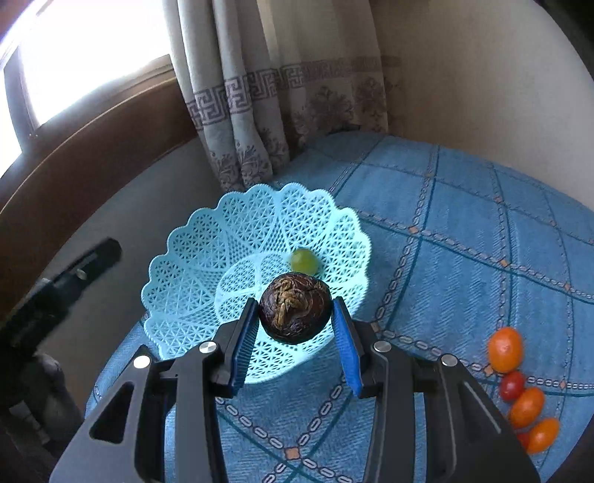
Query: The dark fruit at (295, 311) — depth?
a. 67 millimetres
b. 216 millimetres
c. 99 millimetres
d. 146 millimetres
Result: c
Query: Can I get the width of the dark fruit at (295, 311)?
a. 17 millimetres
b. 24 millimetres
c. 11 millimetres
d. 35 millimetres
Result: d
